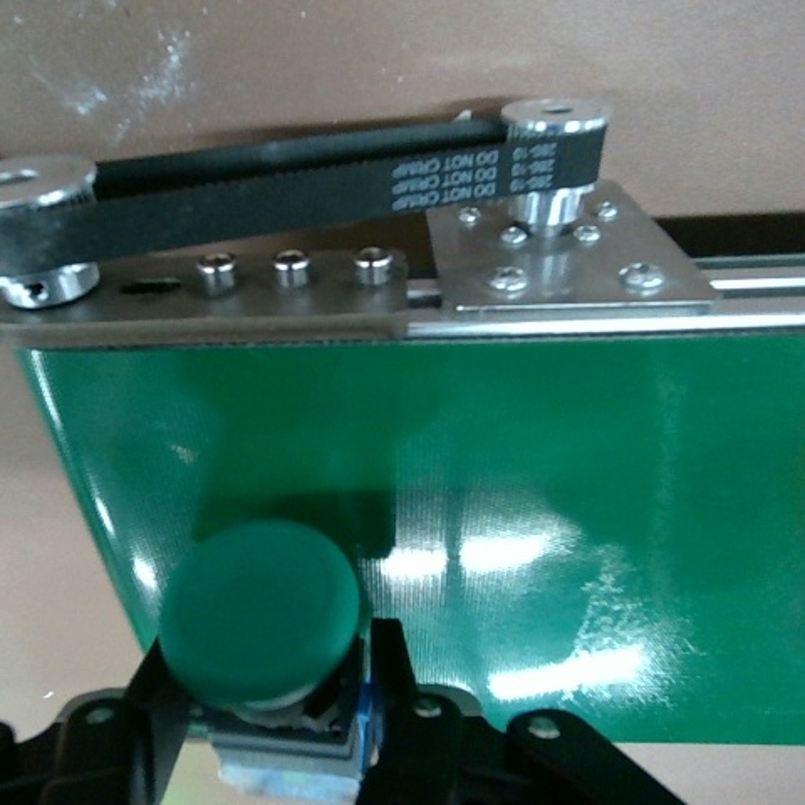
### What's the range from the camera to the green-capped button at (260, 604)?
125mm.

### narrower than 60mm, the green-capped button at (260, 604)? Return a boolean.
True

